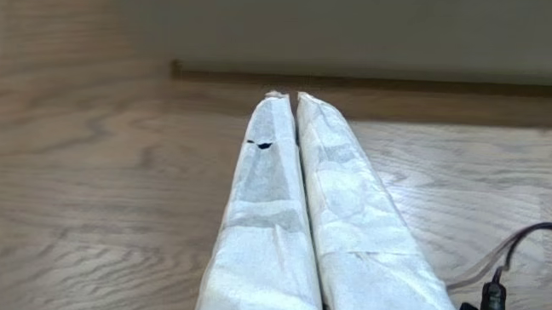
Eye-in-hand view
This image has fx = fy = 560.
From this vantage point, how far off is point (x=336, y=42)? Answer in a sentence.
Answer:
From where the picture was taken, point (x=336, y=42) is about 31.4 inches away.
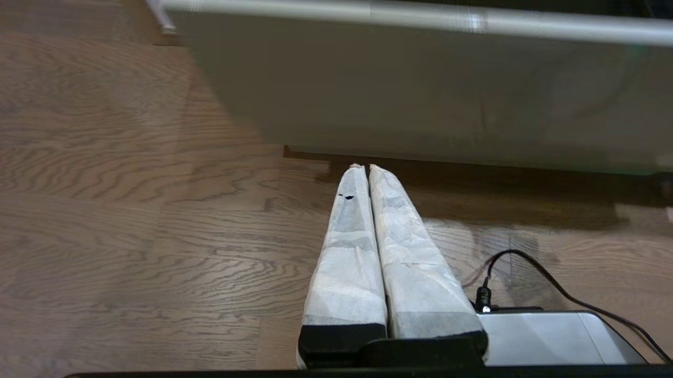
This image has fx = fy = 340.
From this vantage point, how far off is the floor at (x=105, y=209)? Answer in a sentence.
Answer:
From where the picture was taken, the floor at (x=105, y=209) is about 36.5 inches away.
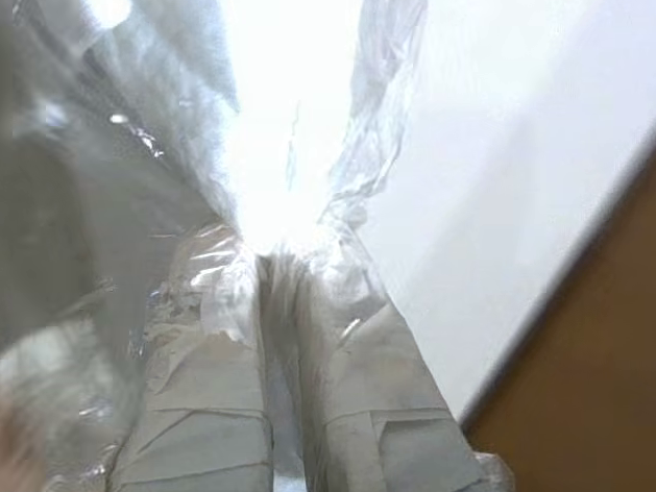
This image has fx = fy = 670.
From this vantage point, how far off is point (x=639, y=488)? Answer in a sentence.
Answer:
From where the picture was taken, point (x=639, y=488) is about 10.0 inches away.
